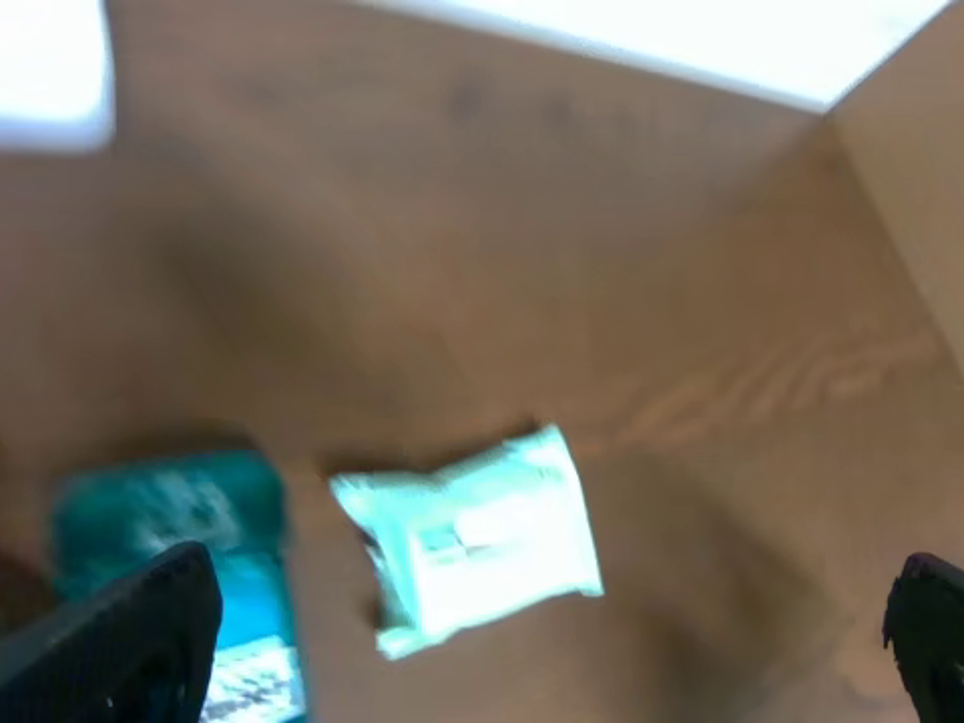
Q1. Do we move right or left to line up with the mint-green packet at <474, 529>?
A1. Left, I think.

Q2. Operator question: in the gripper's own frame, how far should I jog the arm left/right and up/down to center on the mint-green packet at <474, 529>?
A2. It's 4.4 centimeters left and 12.7 centimeters down.

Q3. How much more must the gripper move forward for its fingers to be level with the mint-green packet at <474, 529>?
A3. 16.3 centimeters.

